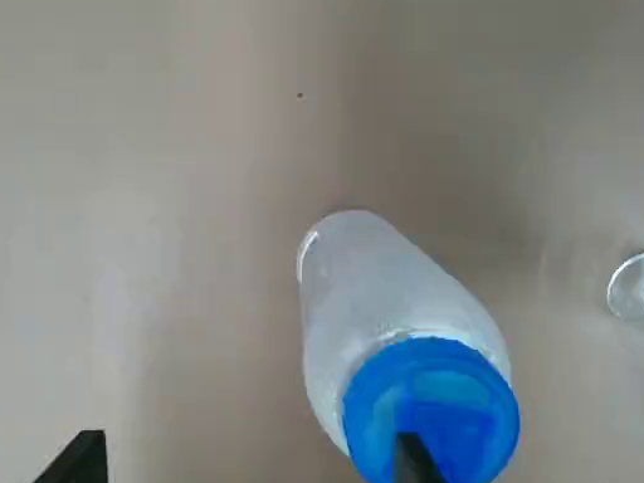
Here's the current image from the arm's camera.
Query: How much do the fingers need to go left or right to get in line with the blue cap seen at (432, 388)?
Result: Right 5.5 centimetres
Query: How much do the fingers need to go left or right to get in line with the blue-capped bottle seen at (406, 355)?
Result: Right 4.8 centimetres
